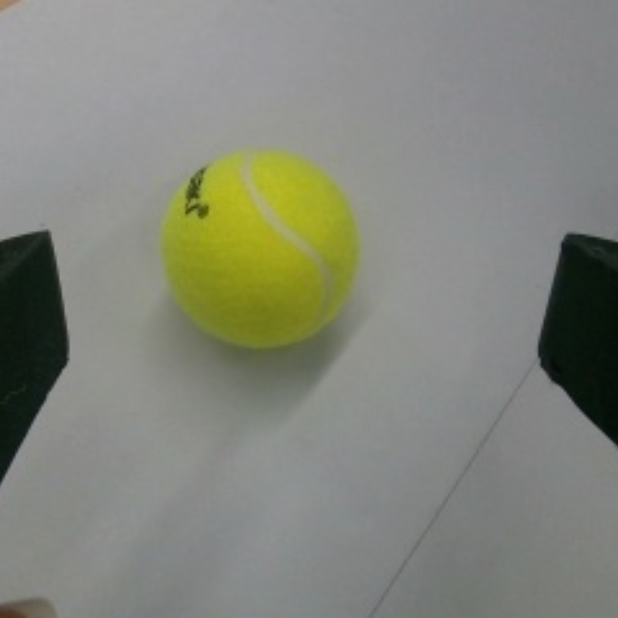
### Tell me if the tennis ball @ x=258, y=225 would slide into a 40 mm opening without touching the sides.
No.

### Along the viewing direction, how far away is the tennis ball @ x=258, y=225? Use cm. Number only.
15.8

